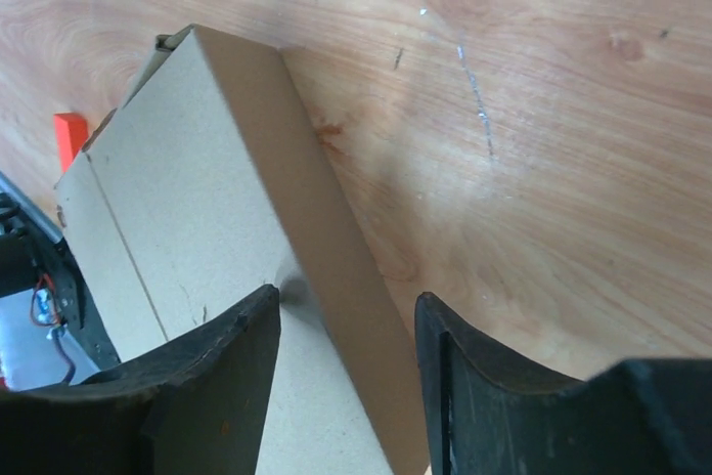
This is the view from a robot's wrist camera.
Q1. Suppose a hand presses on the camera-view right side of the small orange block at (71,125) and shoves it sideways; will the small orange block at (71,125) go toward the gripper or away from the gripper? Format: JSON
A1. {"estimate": "away from the gripper"}

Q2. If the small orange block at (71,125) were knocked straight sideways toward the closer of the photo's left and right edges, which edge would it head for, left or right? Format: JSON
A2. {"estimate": "left"}

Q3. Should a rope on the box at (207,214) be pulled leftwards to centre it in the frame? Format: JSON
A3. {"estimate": "no"}

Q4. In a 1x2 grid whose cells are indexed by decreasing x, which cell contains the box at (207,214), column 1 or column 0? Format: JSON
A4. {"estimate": "column 1"}

